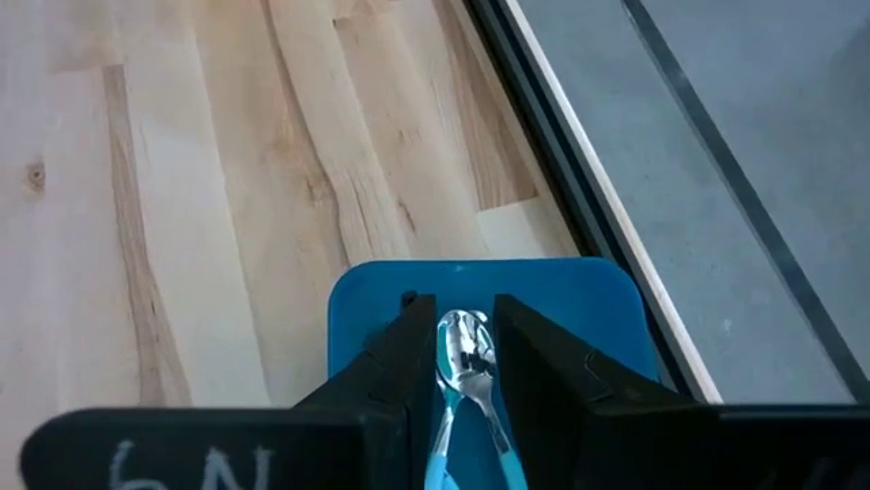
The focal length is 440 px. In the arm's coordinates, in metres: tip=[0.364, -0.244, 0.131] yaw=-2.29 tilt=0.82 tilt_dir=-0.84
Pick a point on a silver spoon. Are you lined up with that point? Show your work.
Silver spoon: at (466, 361)
Where the gripper would land if lowered straight down: (421, 388)
Error right in the picture ≈ 0.019 m
Error up in the picture ≈ 0.010 m
Picture right, in the arm's axes = (cos(yaw), sin(yaw)) = (cos(-2.29), sin(-2.29)) = (-0.659, -0.752)
Picture up, in the arm's axes = (-sin(yaw), cos(yaw)) = (0.752, -0.659)
Move = error right × picture right + error up × picture up = 0.019 × (-0.659, -0.752) + 0.010 × (0.752, -0.659) = (-0.005, -0.021) m
Target = tip + move = (0.364, -0.244) + (-0.005, -0.021) = (0.359, -0.265) m
Length of the move = √((-0.005)² + (-0.021)²) = 0.022 m
Lined up (within 0.02 m)? 0.022 ≥ 0.02, so no
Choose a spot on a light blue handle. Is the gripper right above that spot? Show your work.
Light blue handle: at (509, 467)
Where the gripper would land if lowered straight down: (421, 388)
Error right in the picture ≈ 0.042 m
Error up in the picture ≈ -0.035 m
Picture right, in the arm's axes = (cos(yaw), sin(yaw)) = (cos(-2.29), sin(-2.29)) = (-0.659, -0.752)
Picture up, in the arm's axes = (-sin(yaw), cos(yaw)) = (0.752, -0.659)
Move = error right × picture right + error up × picture up = 0.042 × (-0.659, -0.752) + (-0.035) × (0.752, -0.659) = (-0.054, -0.009) m
Target = tip + move = (0.364, -0.244) + (-0.054, -0.009) = (0.310, -0.253) m
Length of the move = √((-0.054)² + (-0.009)²) = 0.055 m
Lined up (within 0.02 m)? 0.055 ≥ 0.02, so no
